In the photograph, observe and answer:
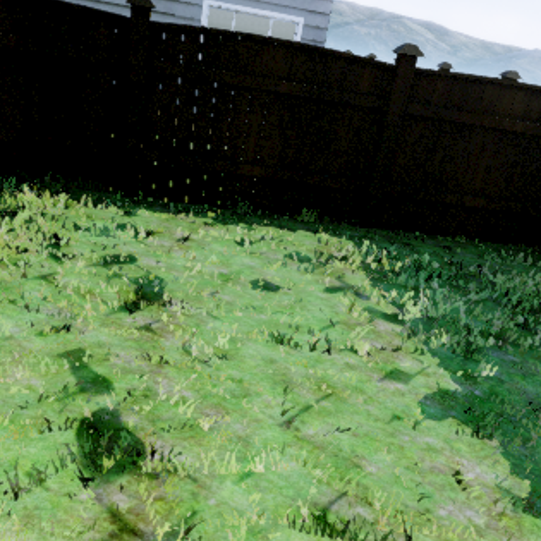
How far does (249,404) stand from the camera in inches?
131

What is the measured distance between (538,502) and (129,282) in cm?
345

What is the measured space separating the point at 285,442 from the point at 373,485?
21.3 inches

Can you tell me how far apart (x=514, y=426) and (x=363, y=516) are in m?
1.50

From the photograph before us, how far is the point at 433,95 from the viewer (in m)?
7.17

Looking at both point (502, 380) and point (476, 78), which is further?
point (476, 78)

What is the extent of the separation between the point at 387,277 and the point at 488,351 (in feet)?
4.75

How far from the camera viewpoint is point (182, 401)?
3281 mm

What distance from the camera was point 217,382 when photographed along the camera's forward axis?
354cm

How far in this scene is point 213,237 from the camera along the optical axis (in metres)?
6.21

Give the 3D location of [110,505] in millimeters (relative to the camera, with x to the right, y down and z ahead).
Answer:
(-744, 1101, 2433)

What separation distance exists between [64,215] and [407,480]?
4.69 metres

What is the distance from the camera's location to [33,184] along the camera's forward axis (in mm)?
6936

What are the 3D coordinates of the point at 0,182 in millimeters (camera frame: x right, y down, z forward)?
(-3296, -1026, 6804)

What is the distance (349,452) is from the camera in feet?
10.1

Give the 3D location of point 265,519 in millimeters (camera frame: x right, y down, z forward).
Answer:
(-26, 1199, 2510)

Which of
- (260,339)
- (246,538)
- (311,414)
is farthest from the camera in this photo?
(260,339)

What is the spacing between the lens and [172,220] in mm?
6545

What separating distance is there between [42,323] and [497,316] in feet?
13.1

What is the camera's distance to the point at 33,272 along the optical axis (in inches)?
182

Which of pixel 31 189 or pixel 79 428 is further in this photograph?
pixel 31 189

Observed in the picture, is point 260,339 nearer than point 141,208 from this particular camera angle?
Yes

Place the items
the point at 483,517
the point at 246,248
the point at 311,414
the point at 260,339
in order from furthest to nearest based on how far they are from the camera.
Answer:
the point at 246,248 > the point at 260,339 > the point at 311,414 > the point at 483,517
